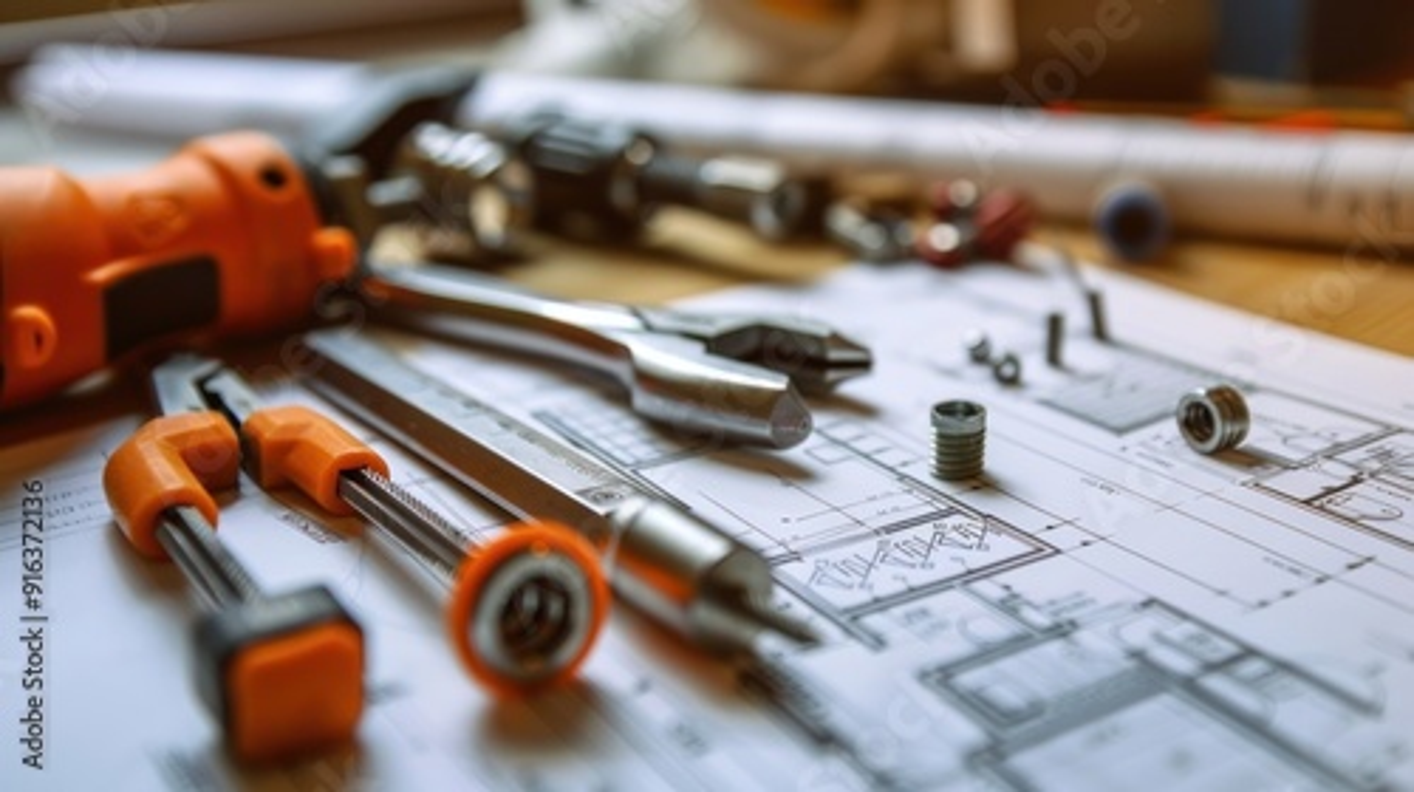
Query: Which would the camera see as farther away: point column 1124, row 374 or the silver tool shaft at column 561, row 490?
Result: Point column 1124, row 374.
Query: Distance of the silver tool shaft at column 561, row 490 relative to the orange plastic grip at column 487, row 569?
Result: 7.0 centimeters.
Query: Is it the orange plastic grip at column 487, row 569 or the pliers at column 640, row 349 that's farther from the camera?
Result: The pliers.
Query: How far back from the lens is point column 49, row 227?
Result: 62.7 centimeters.
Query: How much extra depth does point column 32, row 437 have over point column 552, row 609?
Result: 14.3 centimeters.
